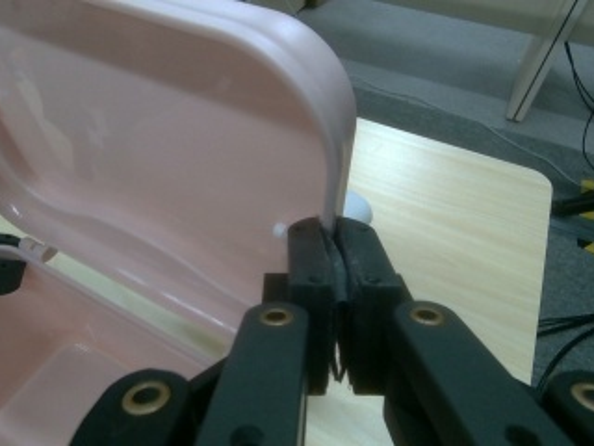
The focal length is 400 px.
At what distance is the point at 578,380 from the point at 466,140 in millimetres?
1574

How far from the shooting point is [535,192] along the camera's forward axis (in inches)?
17.90

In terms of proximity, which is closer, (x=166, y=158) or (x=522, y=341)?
(x=166, y=158)

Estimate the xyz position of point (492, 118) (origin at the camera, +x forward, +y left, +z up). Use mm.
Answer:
(1567, -756, 405)

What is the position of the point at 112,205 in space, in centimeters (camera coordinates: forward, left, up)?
(22.8, 10.6, 1.0)

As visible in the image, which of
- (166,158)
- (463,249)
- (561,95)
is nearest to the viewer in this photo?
(166,158)

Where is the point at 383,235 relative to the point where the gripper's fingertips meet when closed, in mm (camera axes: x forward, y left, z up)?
(294, -80, -4)

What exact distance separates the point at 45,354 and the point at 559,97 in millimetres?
1941

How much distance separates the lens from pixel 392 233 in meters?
0.407

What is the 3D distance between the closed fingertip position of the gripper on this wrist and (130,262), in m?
0.159

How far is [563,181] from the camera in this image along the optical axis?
1.357 meters

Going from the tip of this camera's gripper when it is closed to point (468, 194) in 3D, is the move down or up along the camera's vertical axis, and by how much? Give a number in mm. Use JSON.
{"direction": "up", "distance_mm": 40}

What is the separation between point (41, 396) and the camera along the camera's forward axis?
11.97 inches

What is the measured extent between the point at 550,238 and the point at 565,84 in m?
0.907

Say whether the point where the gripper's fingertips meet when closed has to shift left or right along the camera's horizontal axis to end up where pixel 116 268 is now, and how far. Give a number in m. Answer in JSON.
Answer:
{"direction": "left", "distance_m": 0.113}

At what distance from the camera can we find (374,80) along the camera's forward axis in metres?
1.717

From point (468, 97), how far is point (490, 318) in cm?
151.6

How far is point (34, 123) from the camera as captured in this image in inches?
8.33

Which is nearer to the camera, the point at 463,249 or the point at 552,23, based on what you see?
the point at 463,249

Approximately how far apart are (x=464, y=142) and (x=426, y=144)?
43.64 inches

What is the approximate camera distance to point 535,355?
3.161 ft

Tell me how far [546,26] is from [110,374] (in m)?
1.580

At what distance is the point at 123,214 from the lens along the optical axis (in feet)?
0.745

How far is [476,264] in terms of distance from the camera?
0.388 meters

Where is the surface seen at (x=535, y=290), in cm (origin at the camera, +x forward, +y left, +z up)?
(37.2, -21.8, -6.2)

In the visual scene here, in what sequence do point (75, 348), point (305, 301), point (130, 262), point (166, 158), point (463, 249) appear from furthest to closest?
point (463, 249) → point (75, 348) → point (130, 262) → point (166, 158) → point (305, 301)

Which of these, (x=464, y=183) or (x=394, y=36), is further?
(x=394, y=36)
